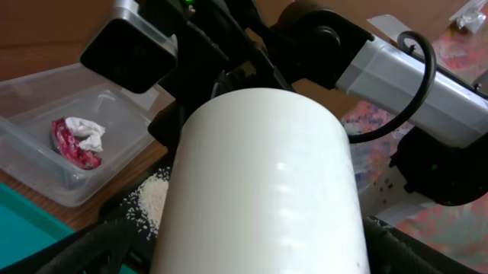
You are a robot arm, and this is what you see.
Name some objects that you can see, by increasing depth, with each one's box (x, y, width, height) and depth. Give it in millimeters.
1. teal tray: [0, 182, 74, 87], 335 mm
2. clear plastic container: [0, 65, 152, 142], 422 mm
3. red and white wrapper: [52, 118, 49, 52], 429 mm
4. crumpled white plastic: [65, 117, 40, 35], 455 mm
5. white rice pile: [124, 168, 45, 73], 482 mm

